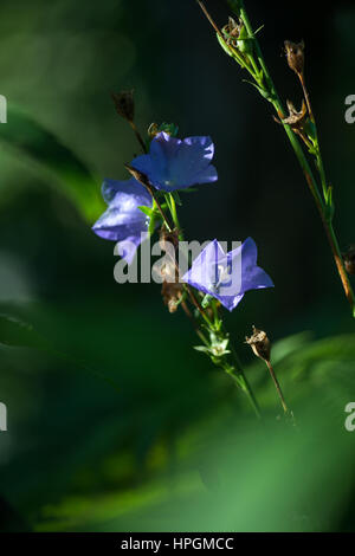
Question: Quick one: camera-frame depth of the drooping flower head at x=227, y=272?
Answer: 35 cm.

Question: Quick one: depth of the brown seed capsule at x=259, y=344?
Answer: 34 cm.

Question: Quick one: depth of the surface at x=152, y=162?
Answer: 34 cm.

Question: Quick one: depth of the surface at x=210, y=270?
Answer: 34 cm.

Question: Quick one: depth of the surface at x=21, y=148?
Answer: 36 cm.

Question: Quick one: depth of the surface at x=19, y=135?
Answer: 36 cm.

